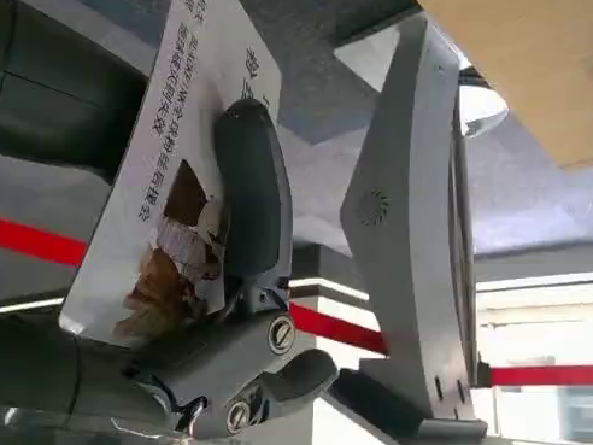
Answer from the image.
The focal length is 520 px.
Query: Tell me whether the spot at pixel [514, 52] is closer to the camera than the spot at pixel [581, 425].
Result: Yes
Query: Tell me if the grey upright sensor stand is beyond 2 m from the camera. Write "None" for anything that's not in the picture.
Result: No
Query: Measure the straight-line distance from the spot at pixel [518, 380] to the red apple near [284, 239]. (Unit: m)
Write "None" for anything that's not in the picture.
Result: None
